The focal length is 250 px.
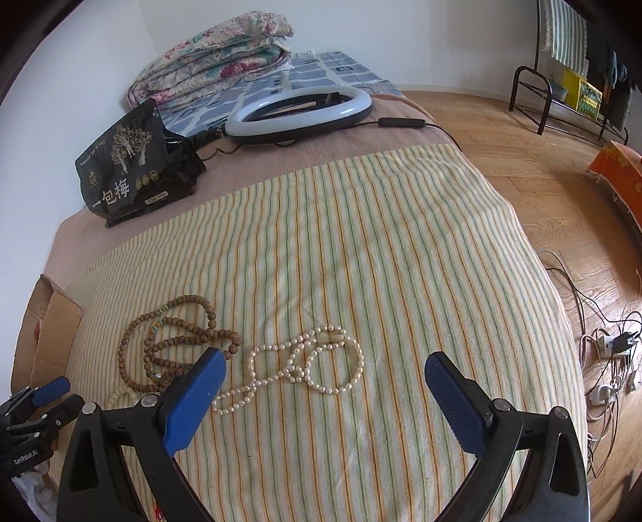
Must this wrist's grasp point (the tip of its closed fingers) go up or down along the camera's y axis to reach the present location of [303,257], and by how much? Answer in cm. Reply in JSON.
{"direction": "up", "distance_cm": 5.4}

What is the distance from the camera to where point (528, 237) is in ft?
1.731

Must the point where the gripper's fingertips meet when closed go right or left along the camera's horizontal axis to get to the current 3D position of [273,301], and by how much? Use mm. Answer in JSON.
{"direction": "left", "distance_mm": 38}

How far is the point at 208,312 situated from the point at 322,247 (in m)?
0.104

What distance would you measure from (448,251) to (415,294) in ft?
0.157

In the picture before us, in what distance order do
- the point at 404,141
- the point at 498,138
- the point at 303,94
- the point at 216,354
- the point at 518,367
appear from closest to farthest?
the point at 216,354, the point at 518,367, the point at 404,141, the point at 303,94, the point at 498,138

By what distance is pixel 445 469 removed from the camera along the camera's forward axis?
4.07 inches

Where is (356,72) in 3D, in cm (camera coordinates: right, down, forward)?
(10.5, -64.1, 56.3)

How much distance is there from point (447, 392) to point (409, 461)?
2.81 inches

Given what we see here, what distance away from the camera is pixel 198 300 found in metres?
0.184

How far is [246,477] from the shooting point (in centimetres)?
12.0

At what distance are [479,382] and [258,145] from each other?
1.275 feet

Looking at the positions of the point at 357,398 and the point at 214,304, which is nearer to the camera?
the point at 357,398

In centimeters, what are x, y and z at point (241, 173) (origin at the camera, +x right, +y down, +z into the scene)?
(-10.7, -13.9, 29.0)

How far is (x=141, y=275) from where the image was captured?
0.227 meters

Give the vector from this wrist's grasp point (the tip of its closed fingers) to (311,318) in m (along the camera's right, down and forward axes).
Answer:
(-0.009, -0.009, 0.042)

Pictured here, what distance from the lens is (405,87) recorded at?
1145 mm

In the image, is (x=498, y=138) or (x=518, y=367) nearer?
(x=518, y=367)

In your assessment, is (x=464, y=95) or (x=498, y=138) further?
(x=464, y=95)

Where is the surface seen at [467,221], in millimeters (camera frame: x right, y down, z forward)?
(125, -50, 185)

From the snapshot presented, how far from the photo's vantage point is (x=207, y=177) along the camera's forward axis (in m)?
0.307

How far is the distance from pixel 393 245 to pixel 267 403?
148 millimetres

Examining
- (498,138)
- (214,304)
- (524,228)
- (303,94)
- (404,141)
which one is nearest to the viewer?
(214,304)

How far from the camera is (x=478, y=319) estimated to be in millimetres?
148

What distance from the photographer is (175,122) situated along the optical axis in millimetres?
615

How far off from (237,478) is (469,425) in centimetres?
15.0

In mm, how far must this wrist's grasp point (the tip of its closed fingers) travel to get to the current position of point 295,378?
40
